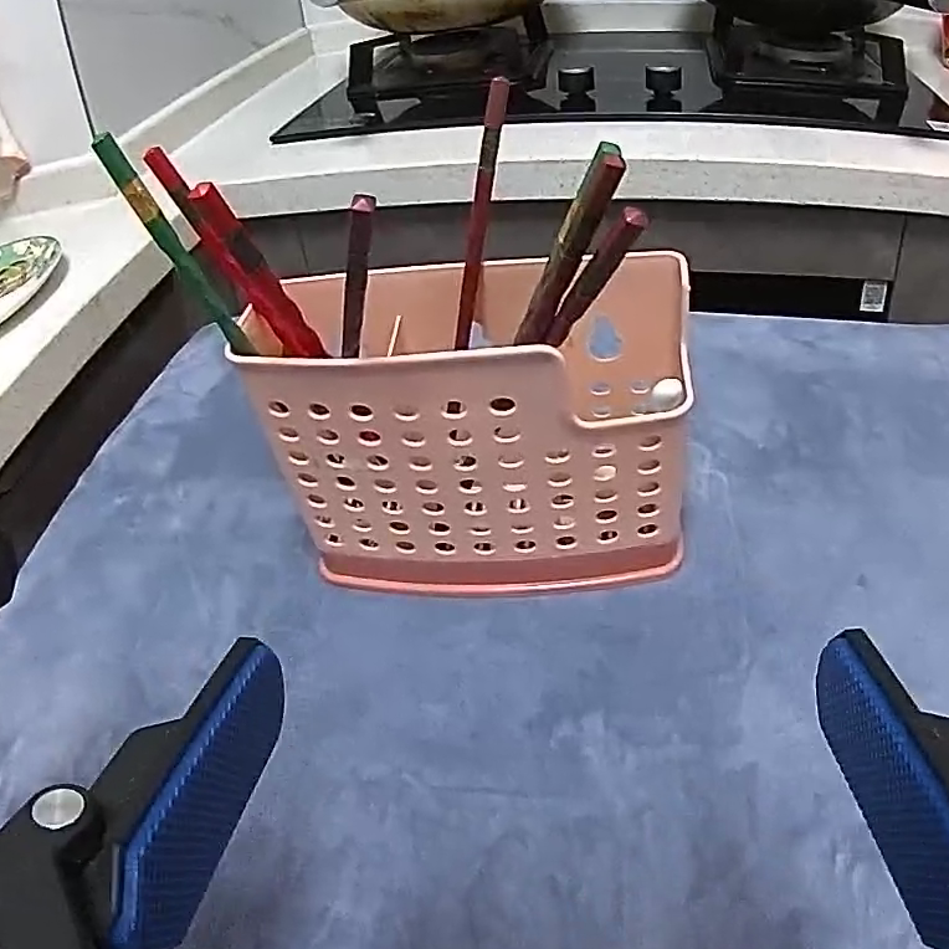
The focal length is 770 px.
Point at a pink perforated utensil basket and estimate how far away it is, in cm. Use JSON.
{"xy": [439, 470], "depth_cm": 31.8}
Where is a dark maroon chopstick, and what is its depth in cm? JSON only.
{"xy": [625, 229], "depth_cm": 22.2}
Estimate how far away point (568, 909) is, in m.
0.256
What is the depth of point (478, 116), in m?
0.739
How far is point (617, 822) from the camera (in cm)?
28.2
